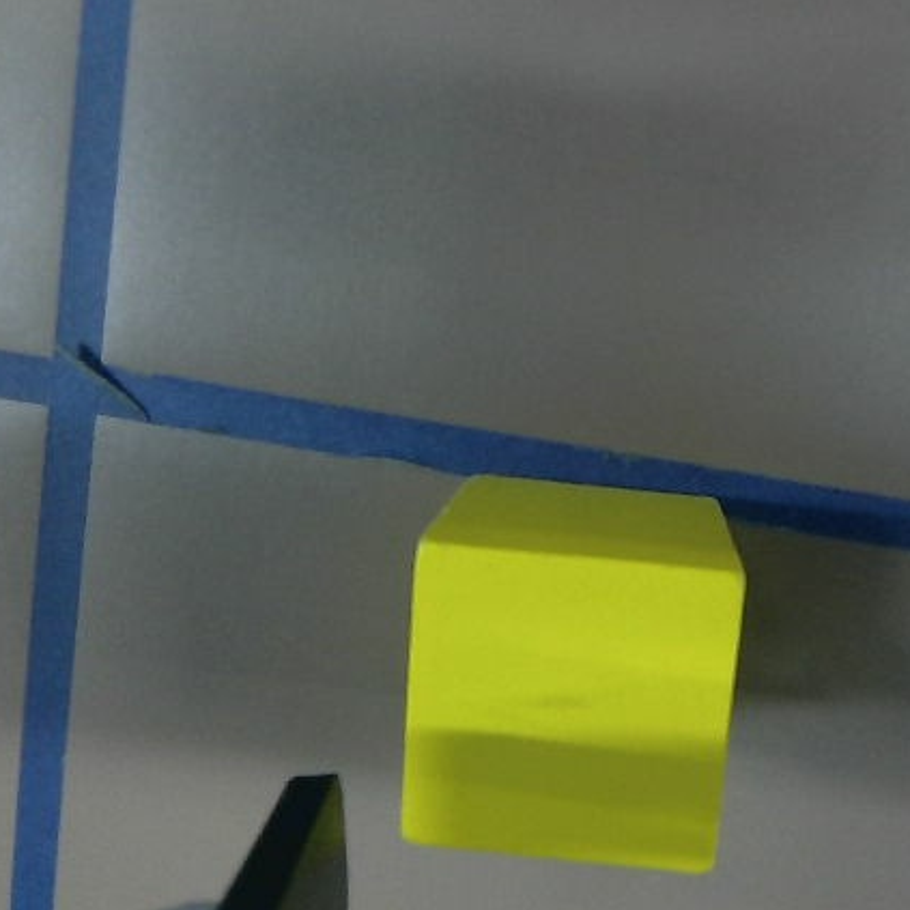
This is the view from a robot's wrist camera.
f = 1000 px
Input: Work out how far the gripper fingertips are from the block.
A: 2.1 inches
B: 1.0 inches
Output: B
